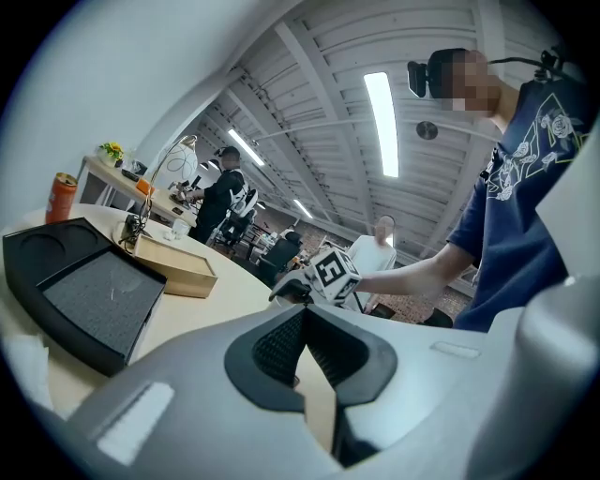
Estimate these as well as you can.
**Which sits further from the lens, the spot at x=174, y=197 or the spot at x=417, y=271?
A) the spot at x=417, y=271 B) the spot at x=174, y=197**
B

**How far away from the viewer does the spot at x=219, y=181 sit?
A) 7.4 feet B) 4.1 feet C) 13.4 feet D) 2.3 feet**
B

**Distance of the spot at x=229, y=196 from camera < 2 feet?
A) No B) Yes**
A

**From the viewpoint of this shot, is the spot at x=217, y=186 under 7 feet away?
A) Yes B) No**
A

